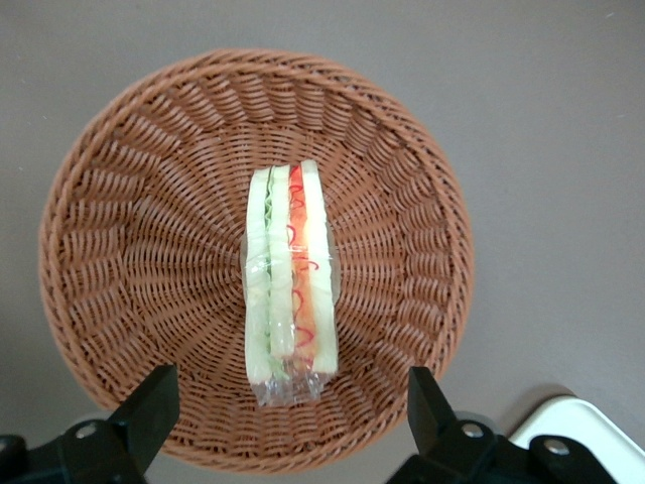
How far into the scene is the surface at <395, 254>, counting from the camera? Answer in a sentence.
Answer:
I'd estimate 30.7 cm.
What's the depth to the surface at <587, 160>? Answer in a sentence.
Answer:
That's 32.2 cm.
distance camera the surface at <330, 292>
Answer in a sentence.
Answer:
The surface at <330, 292> sits about 21.6 cm away.
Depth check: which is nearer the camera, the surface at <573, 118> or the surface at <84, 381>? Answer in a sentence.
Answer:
The closer one is the surface at <84, 381>.
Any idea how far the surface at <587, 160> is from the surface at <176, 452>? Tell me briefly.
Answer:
Roughly 39.2 cm.
